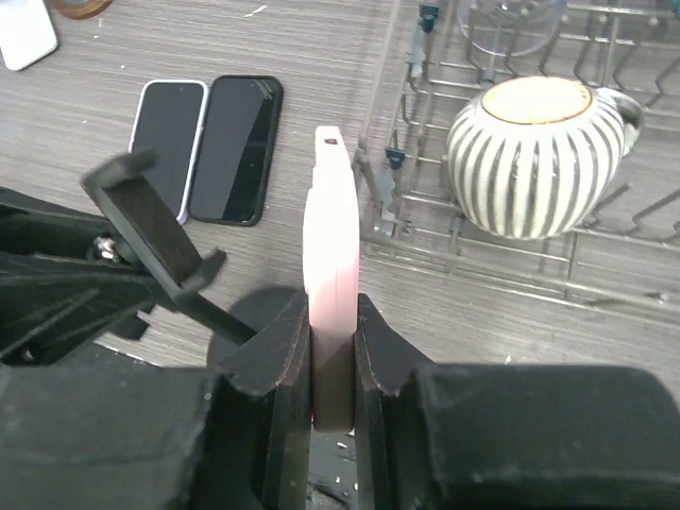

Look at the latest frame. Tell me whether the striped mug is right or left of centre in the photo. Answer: right
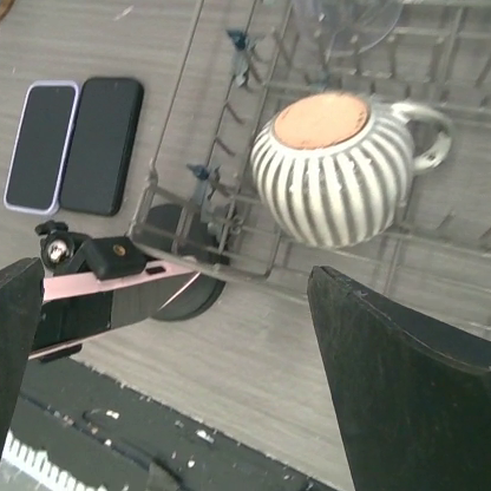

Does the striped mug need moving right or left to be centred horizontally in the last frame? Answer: left
